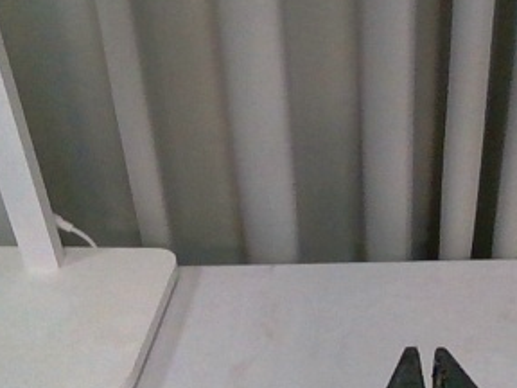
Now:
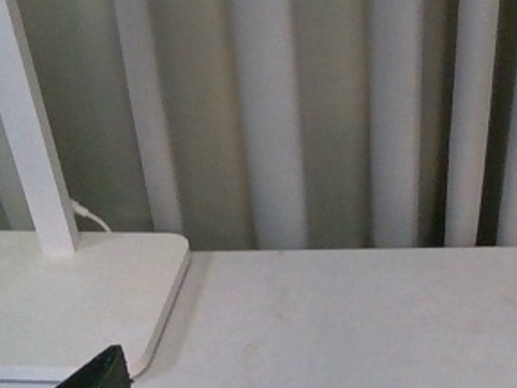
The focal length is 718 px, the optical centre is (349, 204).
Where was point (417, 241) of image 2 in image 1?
[411, 252]
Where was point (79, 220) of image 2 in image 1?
[63, 234]
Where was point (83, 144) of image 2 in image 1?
[67, 155]
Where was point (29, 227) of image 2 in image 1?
[11, 242]
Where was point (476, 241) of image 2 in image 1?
[471, 253]
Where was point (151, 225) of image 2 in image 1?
[138, 238]
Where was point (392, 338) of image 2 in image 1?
[385, 357]
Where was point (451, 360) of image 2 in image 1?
hidden
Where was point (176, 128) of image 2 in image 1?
[163, 138]
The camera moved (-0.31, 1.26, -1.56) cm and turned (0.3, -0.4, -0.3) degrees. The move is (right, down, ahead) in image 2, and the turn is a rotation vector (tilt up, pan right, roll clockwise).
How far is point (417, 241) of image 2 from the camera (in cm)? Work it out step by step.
Same point in image 1: (411, 252)
Lens distortion: small
Without the rotation = (411, 252) rotated by (-0.3, 0.4, 0.3) degrees = (416, 256)
Disparity in y = 256 - 241 = 15 px
Pixels from centre = 256 - 204 = 52 px
Depth = (focal length · move down - pixels from centre · move ahead) / disparity = (718 · 1.26 - 52 · (-1.56)) / 15 = (904.68 - (-81.12)) / 15 = 985.8 / 15 = 65.7 cm
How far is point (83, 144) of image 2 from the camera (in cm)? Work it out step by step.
Same point in image 1: (67, 155)
Lens distortion: small
Without the rotation = (67, 155) rotated by (-0.3, 0.4, 0.3) degrees = (73, 157)
Disparity in y = 157 - 144 = 13 px
Pixels from centre = 157 - 204 = -47 px
Depth = (focal length · move down - pixels from centre · move ahead) / disparity = (718 · 1.26 - (-47) · (-1.56)) / 13 = (904.68 - 73.32) / 13 = 831.36 / 13 = 64.0 cm
